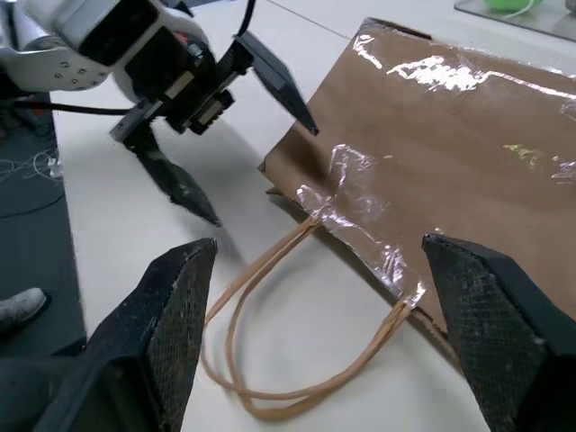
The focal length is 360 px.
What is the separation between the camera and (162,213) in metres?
0.257

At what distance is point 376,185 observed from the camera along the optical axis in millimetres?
208

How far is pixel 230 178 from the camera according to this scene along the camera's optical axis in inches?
10.99

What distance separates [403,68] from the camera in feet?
0.690

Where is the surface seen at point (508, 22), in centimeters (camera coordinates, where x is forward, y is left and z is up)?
(46.7, -30.1, 26.0)

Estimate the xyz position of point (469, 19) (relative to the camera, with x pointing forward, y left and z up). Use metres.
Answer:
(0.490, -0.261, 0.276)

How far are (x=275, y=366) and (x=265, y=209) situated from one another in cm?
11.1

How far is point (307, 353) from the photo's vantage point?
0.178 metres

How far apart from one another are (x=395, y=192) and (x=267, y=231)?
8.6 cm

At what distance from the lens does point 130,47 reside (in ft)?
0.601

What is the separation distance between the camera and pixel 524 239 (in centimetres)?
15.5

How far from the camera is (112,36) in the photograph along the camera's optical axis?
0.556ft

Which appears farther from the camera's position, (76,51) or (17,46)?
(17,46)

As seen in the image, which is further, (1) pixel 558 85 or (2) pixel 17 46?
(2) pixel 17 46

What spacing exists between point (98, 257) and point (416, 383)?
20.2cm

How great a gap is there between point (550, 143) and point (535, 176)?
1.7cm

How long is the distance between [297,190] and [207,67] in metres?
0.093

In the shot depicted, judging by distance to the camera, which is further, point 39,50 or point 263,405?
point 39,50

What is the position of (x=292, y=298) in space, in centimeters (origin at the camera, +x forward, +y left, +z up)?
(20.1, -0.6, -4.6)

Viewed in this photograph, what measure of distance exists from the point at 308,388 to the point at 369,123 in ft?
0.507

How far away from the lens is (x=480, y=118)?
0.586 ft
